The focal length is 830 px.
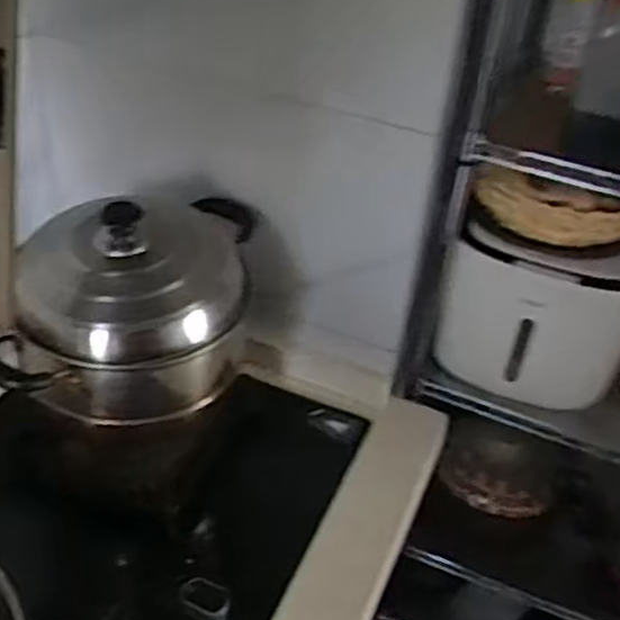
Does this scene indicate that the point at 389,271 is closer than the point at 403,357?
Yes

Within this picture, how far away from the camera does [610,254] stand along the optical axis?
3.146 feet

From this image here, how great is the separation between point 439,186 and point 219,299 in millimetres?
279

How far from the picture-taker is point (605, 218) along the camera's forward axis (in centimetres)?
91.1

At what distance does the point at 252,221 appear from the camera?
3.152 feet

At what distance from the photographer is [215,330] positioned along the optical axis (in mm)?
862

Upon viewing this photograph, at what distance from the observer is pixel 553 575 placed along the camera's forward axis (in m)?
1.39

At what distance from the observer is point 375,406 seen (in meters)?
1.09

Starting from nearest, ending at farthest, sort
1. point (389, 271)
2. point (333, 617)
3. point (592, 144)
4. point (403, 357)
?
point (333, 617)
point (592, 144)
point (389, 271)
point (403, 357)

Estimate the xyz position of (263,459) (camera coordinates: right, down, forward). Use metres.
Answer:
(-0.060, 0.195, 1.063)

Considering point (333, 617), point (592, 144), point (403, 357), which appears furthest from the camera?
point (403, 357)

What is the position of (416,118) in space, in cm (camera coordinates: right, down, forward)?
(10.9, -19.5, 86.2)

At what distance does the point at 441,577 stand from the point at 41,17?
4.138ft

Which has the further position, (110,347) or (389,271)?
(389,271)

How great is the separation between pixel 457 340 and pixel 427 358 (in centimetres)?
4.8

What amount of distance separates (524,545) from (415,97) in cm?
87.3

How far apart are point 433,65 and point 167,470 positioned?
508 mm

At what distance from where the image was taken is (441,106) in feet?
2.79

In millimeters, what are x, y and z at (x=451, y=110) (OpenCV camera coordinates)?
(144, -202, 857)

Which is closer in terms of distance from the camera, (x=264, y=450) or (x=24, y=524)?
(x=24, y=524)

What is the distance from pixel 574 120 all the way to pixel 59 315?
22.91 inches

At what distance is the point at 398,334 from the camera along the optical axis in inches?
42.37

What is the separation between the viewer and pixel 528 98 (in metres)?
1.00
